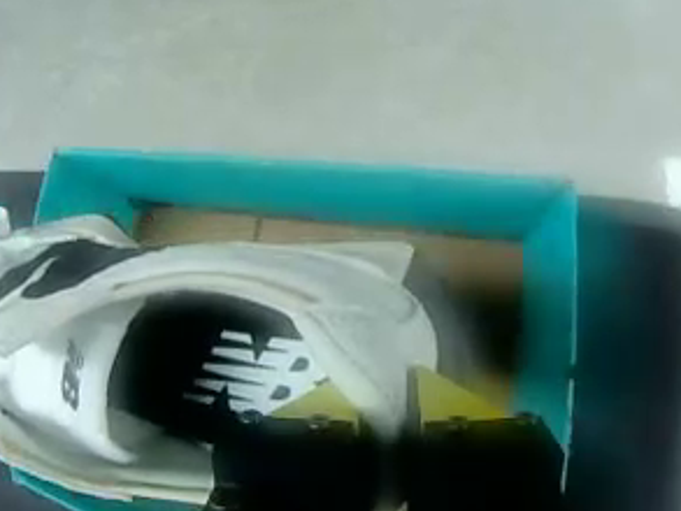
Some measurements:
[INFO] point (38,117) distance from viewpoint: 146 cm
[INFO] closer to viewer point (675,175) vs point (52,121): point (675,175)
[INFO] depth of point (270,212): 45 cm
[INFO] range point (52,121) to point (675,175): 195 cm
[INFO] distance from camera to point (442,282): 43 cm
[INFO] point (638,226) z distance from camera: 42 cm
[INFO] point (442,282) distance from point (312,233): 13 cm
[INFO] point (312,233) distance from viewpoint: 46 cm
